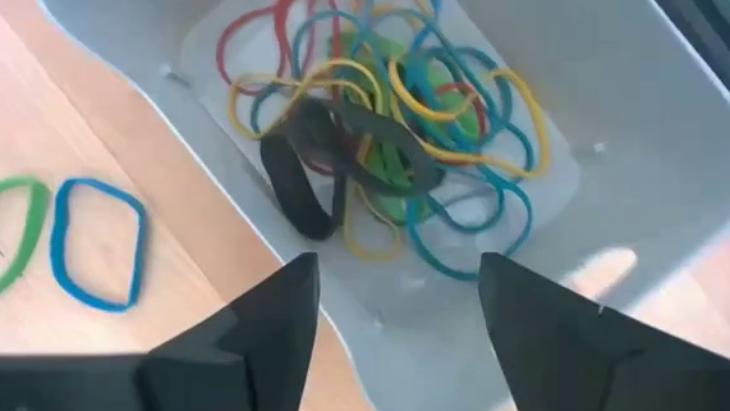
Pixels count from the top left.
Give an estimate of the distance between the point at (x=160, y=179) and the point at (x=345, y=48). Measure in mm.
It's about 109 mm.
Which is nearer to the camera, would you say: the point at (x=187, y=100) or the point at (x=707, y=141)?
The point at (x=707, y=141) is in front.
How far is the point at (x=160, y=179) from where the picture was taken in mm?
About 198 mm.
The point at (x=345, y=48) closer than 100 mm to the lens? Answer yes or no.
No.
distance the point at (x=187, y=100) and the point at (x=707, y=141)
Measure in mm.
Estimated: 192 mm.
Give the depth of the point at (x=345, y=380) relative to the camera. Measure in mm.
Looks like 202 mm.
